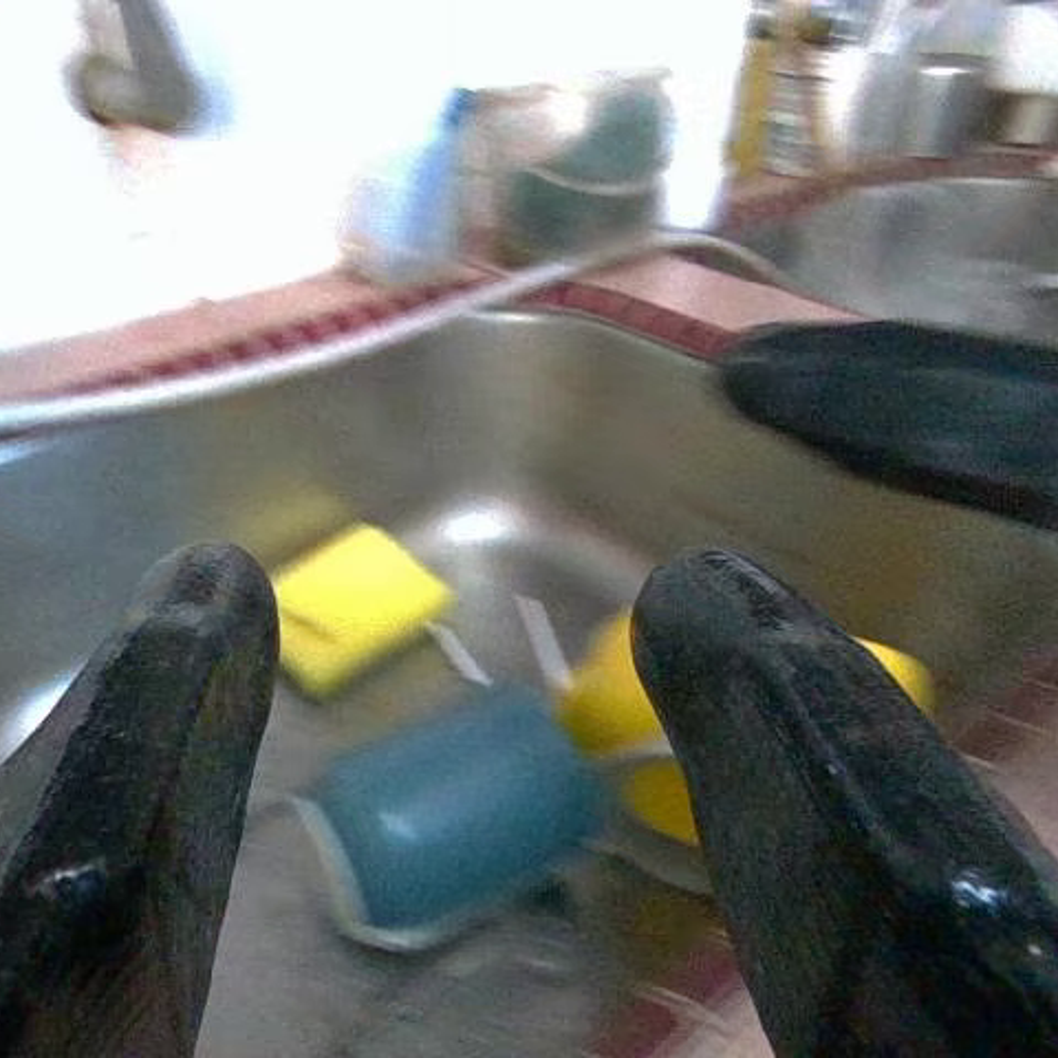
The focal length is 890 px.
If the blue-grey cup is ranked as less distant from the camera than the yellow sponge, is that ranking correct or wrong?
correct
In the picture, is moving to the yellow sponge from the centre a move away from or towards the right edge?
away from
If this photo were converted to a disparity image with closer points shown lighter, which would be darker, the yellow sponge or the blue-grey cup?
the yellow sponge
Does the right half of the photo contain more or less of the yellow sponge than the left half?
less
